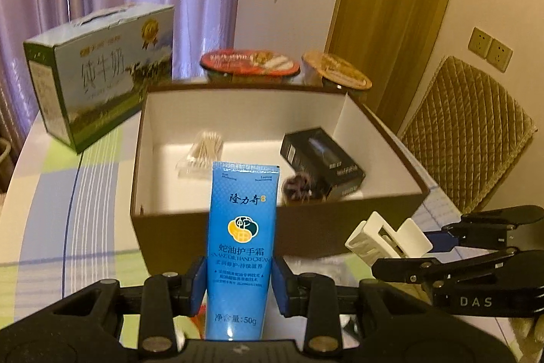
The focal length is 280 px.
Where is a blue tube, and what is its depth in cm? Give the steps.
Position in the image: (242, 206)
Endpoints: (207, 250), (272, 254)
Size in pixels = √((272 - 207)² + (254 - 250)²) = 65 px
Actual size ≈ 3.0 cm
Depth = focal length × actual size / size in pixels = 280 × 3.0 / 65 = 12.9 cm
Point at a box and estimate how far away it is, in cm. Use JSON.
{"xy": [92, 66], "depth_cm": 37.2}
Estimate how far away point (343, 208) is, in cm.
25.7
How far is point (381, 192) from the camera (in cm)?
38.1
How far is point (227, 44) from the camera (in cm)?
131.0
